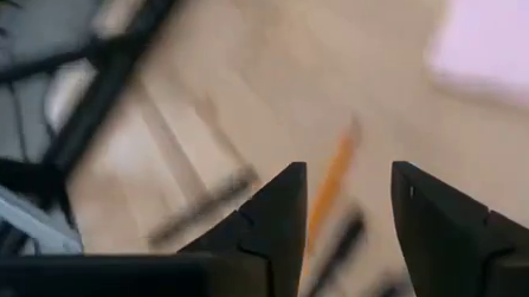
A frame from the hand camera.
Range to the orange pencil at (330, 181) in mm? around 265 mm
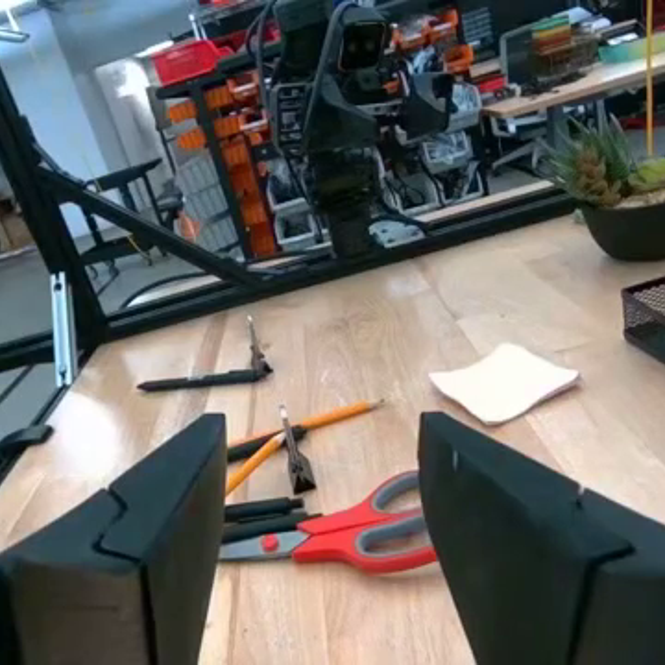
Range to the scissors at (342, 532) in mm? around 325 mm
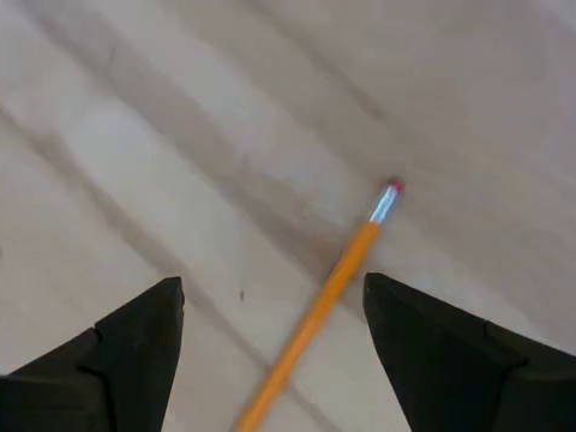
Range to the orange pencil at (322, 305) in mm? around 165 mm
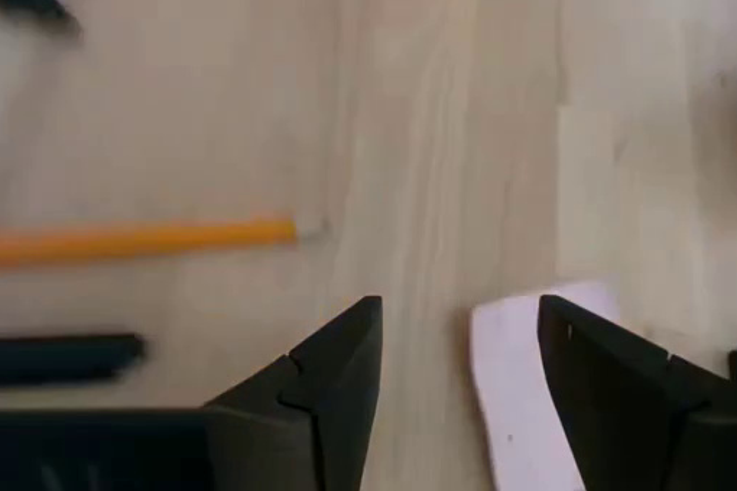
Range to the orange pencil at (125, 240) in mm? around 131 mm
